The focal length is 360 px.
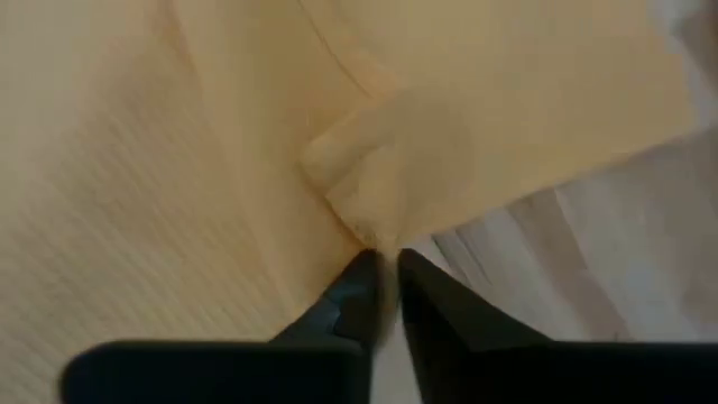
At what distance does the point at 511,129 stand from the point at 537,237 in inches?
1.67

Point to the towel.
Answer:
(167, 192)

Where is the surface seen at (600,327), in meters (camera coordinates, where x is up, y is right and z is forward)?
(-0.049, 0.096, 0.143)

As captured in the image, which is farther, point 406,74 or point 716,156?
point 716,156

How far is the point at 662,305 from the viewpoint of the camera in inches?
5.96

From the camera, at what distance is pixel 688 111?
0.158 meters

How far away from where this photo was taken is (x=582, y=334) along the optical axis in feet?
0.464

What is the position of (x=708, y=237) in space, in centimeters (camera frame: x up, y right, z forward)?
(-1.5, 15.4, 15.9)

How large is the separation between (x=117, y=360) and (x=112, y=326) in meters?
0.107

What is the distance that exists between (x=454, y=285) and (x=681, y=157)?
152 mm

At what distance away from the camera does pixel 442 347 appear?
0.070m

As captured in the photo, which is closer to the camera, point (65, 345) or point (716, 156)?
point (65, 345)

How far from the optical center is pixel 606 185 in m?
0.146

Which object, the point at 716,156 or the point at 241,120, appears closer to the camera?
the point at 241,120

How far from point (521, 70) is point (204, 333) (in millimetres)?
143

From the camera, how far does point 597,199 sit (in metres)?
0.146

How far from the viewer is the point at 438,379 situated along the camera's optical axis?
7.4 cm

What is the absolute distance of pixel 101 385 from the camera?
3.5 cm
